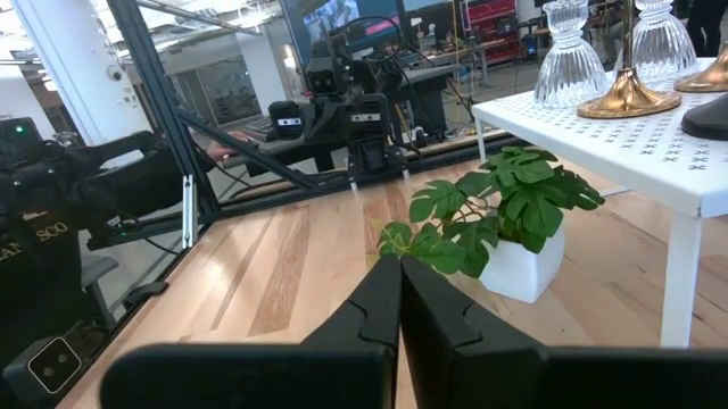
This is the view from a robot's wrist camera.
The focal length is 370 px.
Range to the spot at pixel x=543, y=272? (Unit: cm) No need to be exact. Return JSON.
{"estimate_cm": 33}
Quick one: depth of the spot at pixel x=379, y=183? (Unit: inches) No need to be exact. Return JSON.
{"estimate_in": 30}
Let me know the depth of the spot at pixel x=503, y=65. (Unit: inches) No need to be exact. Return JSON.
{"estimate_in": 144}
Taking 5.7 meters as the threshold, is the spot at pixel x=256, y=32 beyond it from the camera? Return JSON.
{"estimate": false}
